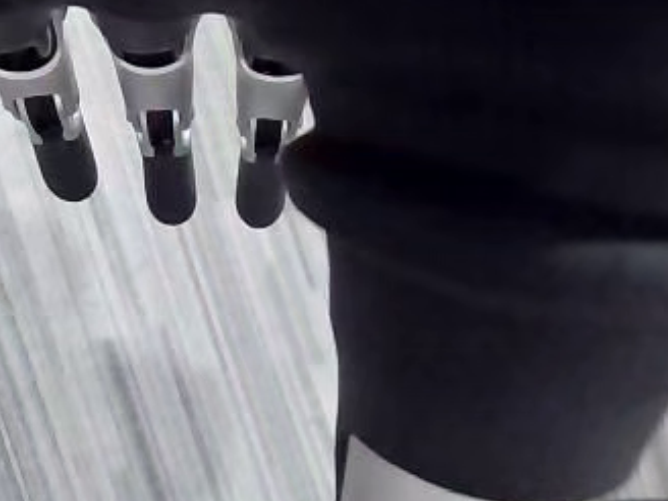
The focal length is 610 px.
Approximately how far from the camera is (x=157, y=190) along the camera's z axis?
19.4 centimetres

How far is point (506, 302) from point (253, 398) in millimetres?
702

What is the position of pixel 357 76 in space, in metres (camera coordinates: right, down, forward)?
(0.002, -0.018, 0.065)

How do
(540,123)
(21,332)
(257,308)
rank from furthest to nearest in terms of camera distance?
1. (257,308)
2. (21,332)
3. (540,123)

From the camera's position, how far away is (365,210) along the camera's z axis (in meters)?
0.068

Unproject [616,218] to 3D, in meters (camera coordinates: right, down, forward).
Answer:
(0.027, -0.003, 0.061)

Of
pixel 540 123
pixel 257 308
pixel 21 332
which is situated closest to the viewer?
pixel 540 123

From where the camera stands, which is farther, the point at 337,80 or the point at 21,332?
the point at 21,332

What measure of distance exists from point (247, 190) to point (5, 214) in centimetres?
52.0

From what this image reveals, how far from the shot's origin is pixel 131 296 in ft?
2.184

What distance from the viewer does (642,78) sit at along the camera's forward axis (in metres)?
0.054

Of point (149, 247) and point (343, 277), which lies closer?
point (343, 277)

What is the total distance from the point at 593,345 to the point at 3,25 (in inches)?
3.93

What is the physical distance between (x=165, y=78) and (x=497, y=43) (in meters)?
0.108

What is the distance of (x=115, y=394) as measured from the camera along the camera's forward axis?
24.71 inches

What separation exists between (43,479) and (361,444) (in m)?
0.593

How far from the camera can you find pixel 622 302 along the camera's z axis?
63 mm

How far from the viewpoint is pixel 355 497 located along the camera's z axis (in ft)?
0.289

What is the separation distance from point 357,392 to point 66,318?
60.7 cm

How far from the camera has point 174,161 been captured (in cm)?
18.1

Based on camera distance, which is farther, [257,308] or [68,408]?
[257,308]

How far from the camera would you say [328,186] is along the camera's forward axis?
0.232ft

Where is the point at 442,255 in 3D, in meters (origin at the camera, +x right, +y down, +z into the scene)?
(0.011, 0.001, 0.065)
